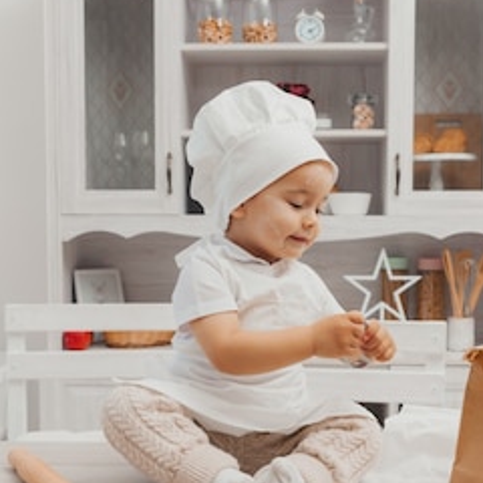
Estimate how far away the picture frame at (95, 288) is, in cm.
277.1
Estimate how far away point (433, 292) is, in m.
2.721
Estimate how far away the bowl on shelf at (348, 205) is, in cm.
260.0
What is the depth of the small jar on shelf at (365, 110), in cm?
262.1
